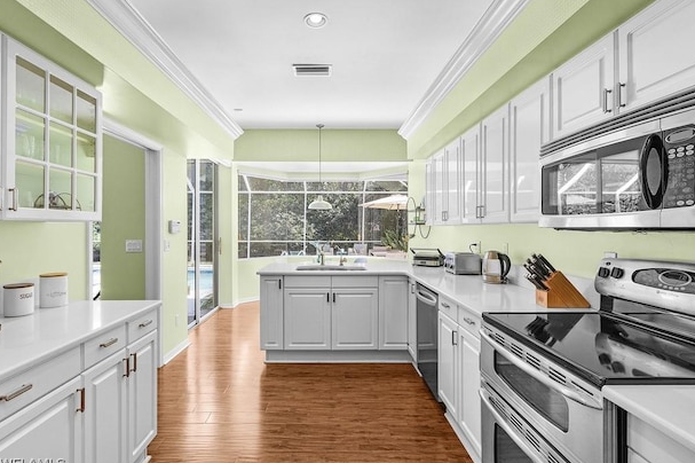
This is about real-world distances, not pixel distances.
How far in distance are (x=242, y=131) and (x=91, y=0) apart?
3.38m

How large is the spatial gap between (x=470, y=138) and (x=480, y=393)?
215 cm

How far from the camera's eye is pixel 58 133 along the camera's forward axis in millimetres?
2111

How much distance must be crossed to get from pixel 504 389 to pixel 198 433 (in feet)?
6.52

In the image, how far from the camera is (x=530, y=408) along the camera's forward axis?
1488mm

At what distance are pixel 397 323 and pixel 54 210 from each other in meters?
2.94

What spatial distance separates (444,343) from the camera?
2.73 m

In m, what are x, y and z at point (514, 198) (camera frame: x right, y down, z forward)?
(1.08, -0.21, 2.59)

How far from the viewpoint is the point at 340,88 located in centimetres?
395

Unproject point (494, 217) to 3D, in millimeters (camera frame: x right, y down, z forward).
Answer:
(1053, -102, 2876)

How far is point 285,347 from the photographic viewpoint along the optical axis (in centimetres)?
396

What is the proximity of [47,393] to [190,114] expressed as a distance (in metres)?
2.83

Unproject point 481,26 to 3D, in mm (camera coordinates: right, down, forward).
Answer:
(858, -1308, 2573)

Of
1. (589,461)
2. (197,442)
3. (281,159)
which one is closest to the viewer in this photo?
(589,461)

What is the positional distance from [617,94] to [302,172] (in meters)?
6.44

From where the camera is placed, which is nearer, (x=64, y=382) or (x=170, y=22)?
(x=64, y=382)

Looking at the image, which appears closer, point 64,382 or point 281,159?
point 64,382

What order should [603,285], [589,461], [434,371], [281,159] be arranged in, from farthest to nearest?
[281,159]
[434,371]
[603,285]
[589,461]

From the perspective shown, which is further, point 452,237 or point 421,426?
point 452,237

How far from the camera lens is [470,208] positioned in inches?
132

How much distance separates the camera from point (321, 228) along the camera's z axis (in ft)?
25.6

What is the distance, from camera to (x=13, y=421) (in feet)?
4.38

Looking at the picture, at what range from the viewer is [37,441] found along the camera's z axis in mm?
1441
